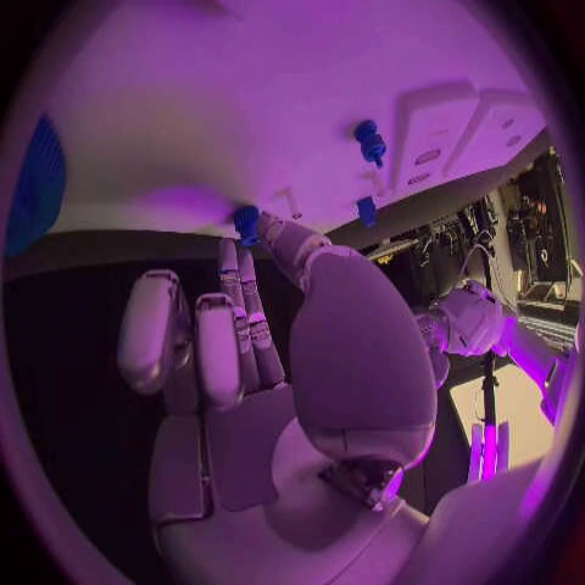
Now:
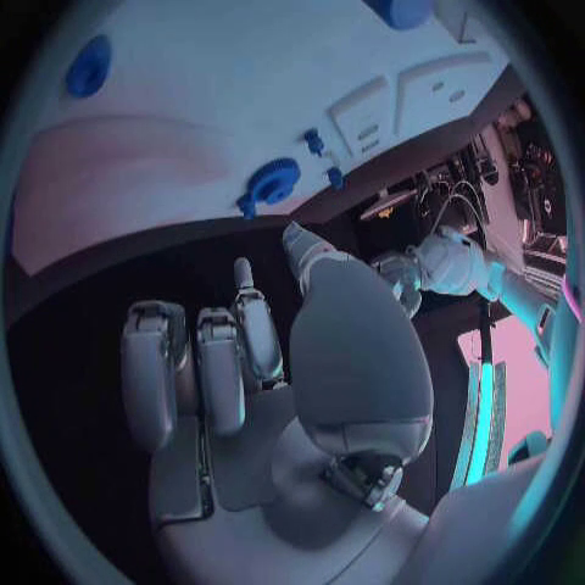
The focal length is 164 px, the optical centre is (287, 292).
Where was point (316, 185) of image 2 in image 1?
[339, 218]
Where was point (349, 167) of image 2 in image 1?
[385, 201]
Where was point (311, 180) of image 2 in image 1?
[335, 210]
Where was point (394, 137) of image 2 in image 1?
[441, 174]
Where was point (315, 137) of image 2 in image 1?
[374, 133]
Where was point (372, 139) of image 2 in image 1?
[425, 169]
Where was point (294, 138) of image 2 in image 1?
[343, 126]
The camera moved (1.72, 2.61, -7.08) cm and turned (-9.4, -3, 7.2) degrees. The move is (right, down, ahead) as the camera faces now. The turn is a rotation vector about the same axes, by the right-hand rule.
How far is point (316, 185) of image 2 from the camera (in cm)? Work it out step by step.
Match in image 1: (339, 218)
Lens distortion: too large to triangulate
Depth by eye ~ 25.3 cm
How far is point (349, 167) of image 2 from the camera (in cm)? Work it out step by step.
Match in image 1: (385, 201)
Lens distortion: too large to triangulate
Depth by eye ~ 23.0 cm
